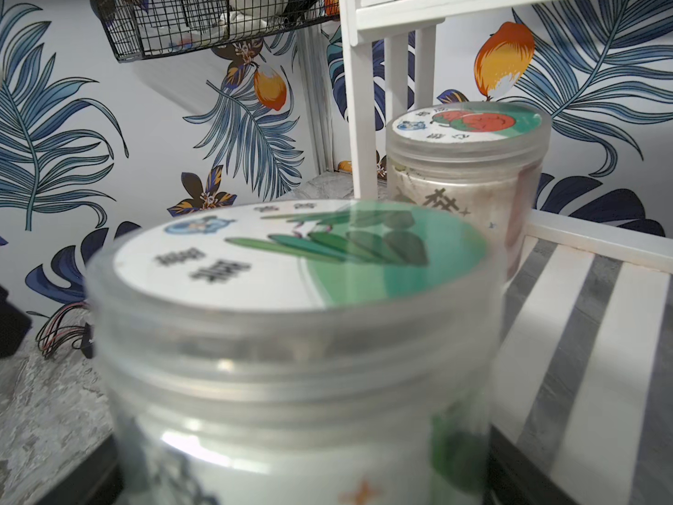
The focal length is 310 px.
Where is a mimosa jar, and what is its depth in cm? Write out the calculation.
Pixel: (465, 151)
Opposite edges: (387, 159), (534, 196)
Span in pixels = √((534 − 387)² + (196 − 159)²) = 152 px
Physical span ≈ 8.1 cm
Distance = focal length × physical span / span in pixels = 310 × 8.1 / 152 = 16.5 cm
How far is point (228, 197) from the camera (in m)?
0.629
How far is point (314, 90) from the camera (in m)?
0.678
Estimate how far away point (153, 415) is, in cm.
5.4
